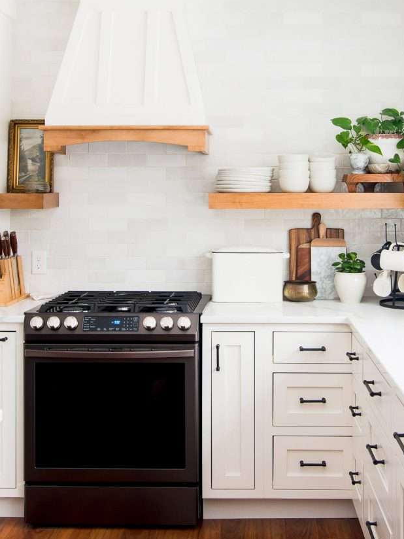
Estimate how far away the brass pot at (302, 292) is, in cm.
348.6
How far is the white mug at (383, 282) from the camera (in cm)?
344.1
